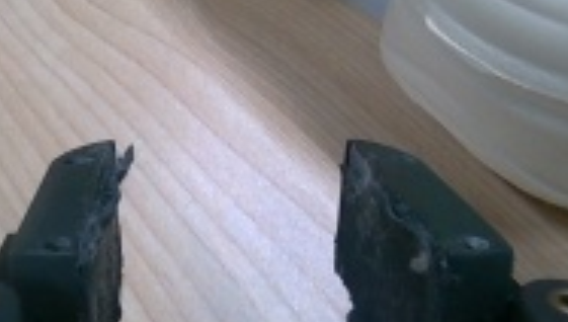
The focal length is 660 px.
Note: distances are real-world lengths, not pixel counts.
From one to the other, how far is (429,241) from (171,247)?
0.335ft

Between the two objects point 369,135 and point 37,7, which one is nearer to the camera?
point 369,135

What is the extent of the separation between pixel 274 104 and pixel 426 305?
119 millimetres

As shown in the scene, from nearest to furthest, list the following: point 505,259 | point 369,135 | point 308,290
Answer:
point 505,259 < point 308,290 < point 369,135

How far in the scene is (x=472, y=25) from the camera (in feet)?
0.43

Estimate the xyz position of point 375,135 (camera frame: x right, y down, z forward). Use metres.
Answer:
(0.024, -0.007, 0.186)

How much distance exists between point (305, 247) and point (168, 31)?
87 millimetres

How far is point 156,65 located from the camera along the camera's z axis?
0.20 metres

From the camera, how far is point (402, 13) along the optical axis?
14.9cm

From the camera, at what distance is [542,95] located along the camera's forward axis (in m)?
0.13

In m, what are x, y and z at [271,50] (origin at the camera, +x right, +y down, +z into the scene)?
(-0.004, -0.034, 0.204)

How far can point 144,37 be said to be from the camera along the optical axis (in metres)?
0.21

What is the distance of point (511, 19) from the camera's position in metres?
0.12

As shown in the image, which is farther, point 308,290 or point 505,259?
point 308,290

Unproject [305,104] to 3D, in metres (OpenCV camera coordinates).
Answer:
(0.005, -0.016, 0.192)

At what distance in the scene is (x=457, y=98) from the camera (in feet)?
0.47

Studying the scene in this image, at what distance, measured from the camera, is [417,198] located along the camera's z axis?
0.286 ft

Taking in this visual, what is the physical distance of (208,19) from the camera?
0.21 m

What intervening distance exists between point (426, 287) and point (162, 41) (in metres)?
0.15

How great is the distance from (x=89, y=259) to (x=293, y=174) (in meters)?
0.11

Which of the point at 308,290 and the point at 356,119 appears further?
the point at 356,119

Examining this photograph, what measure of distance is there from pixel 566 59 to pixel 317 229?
0.07 metres

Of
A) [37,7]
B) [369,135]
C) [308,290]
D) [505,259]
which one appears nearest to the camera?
[505,259]
